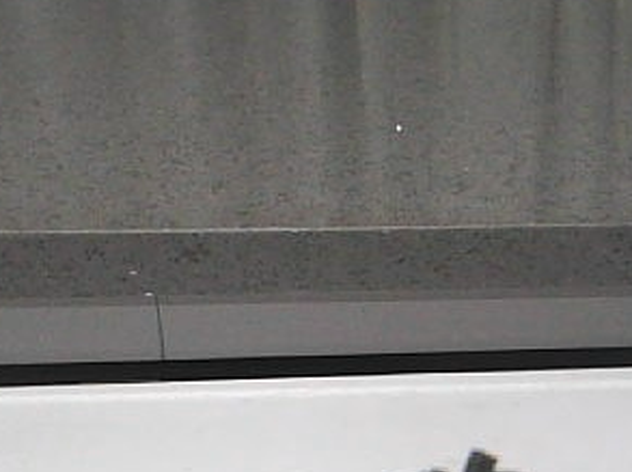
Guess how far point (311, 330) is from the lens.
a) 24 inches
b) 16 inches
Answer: a) 24 inches
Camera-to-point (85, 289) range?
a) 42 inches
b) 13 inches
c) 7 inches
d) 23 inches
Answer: d) 23 inches
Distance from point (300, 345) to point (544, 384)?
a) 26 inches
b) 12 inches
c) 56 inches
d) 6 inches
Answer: d) 6 inches
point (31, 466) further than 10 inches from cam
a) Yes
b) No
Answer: a) Yes
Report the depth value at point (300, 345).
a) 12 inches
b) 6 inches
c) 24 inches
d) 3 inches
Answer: c) 24 inches
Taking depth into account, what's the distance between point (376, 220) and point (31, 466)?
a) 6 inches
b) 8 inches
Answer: b) 8 inches
